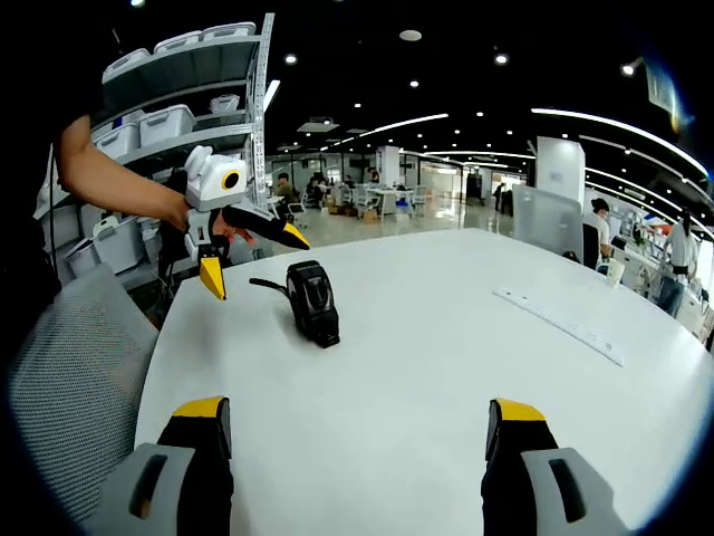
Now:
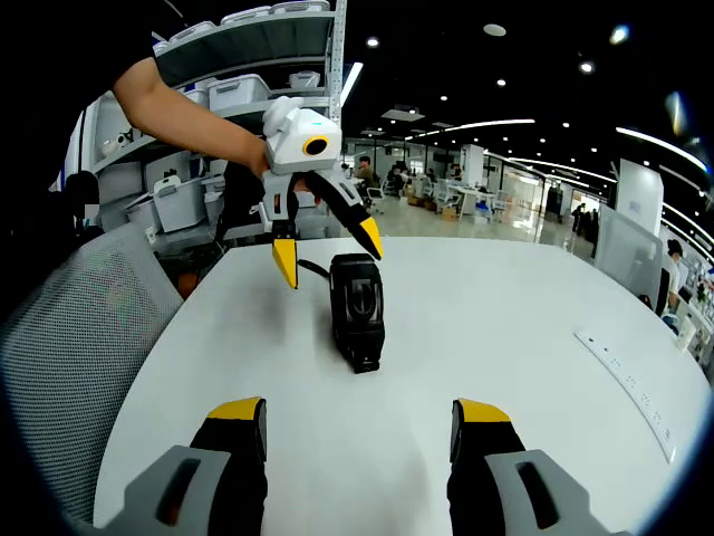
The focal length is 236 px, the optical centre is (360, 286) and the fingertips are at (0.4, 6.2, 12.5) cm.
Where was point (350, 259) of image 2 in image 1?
[303, 266]
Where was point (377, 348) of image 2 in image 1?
[335, 327]
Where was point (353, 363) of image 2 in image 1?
[319, 341]
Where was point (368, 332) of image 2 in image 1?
[325, 315]
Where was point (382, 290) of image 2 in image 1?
[329, 284]
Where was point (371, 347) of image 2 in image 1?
[330, 326]
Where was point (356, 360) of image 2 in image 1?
[322, 338]
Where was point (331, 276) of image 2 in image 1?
[288, 283]
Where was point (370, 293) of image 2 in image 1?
[323, 286]
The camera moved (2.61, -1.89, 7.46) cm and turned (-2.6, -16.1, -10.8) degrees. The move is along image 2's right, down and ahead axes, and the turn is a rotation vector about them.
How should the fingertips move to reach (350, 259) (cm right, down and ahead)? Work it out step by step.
Same point in image 1: (303, 266)
Lens distortion: too large to triangulate
Depth ≈ 22.2 cm
Right of the camera = (x - centre x) × depth / focal length = (350 - 360) × 22.2 / 236 = -0.9 cm
Down from the camera = (y - centre y) × depth / focal length = (259 - 286) × 22.2 / 236 = -2.5 cm
From the fingertips = (right, down, depth) - fingertips = (-0.9, -2.5, 22.2) - (0.4, 6.2, 12.5) = (-1.3, -8.7, 9.7) cm
Between the fingers? no
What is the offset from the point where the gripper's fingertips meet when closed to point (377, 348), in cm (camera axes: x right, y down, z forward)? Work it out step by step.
Same point in image 1: (335, 327)
Lens distortion: small
Without the rotation = (335, 327) rotated by (2.6, 16.1, 10.8) degrees = (395, 317)
Shift in y = 317 - 348 = -31 px
Pixels from centre = 317 - 286 = 31 px
Depth = (focal length × move down - pixels from centre × move ahead) / shift = (236 × (-1.89) - 31 × 7.46) / (-31) = (-446.04 - 231.26) / (-31) = -677.3 / (-31) = 21.8 cm
Right of the camera ≈ 1.7 cm
Down from the camera ≈ 6.0 cm
From the fingertips = (right, down, depth) - fingertips = (1.7, 6.0, 21.8) - (0.4, 6.2, 12.5) = (1.3, -0.2, 9.3) cm
Between the fingers? no
